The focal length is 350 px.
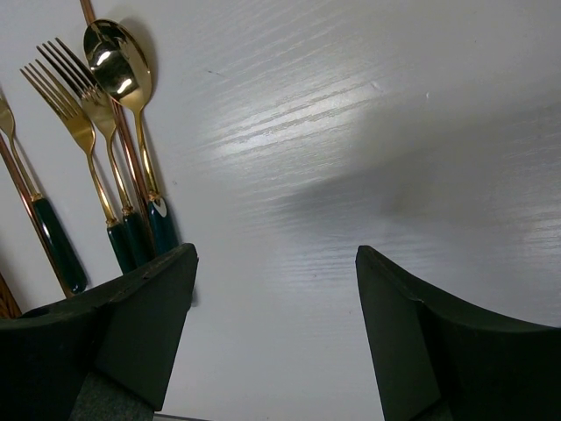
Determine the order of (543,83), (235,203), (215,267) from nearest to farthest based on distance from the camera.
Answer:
(543,83)
(235,203)
(215,267)

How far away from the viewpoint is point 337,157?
0.540ft

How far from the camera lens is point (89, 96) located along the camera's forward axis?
0.696 feet

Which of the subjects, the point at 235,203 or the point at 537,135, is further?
the point at 235,203

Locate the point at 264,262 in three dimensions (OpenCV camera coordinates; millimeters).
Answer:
(-14, 32, 205)

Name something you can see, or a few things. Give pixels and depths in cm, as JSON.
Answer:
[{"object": "thin stick", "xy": [127, 149], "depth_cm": 21.4}]

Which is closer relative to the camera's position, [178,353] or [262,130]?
[262,130]

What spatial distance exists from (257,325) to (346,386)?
0.219ft

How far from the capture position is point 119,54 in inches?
7.03

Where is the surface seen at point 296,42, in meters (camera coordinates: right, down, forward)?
(0.004, -0.074, 0.154)

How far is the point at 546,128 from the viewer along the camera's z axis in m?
0.128

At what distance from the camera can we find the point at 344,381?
212 mm

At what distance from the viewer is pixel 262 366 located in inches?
9.28

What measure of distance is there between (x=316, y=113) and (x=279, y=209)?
5.5cm

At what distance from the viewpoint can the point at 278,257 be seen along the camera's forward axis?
19.9cm

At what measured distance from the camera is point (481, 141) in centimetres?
13.8

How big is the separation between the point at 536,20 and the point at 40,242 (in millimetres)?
349

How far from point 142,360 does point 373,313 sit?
0.075 meters
